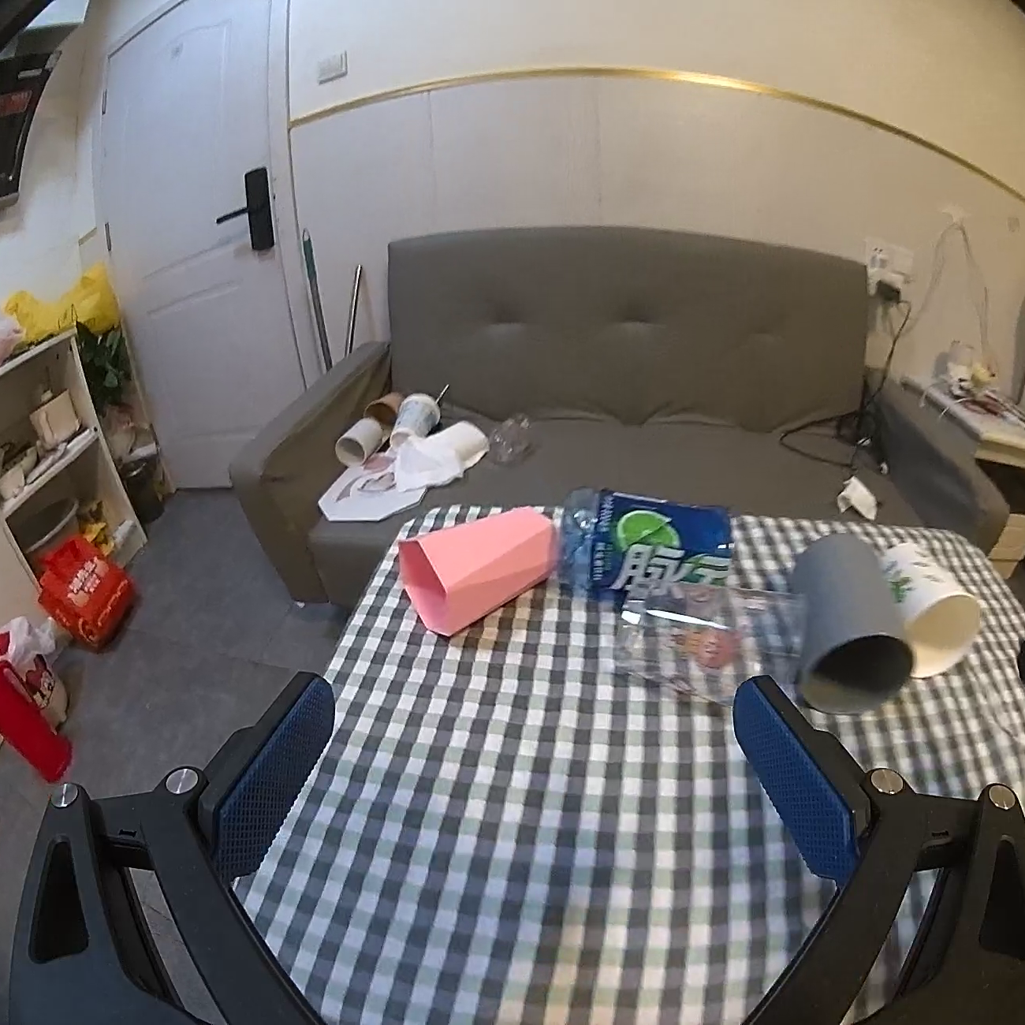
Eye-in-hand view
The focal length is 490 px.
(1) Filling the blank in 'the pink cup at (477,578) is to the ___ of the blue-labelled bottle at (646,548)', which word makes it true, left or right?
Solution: left
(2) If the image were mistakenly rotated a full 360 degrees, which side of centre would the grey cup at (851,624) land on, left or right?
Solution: right
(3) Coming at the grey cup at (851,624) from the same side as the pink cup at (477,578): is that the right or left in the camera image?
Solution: left
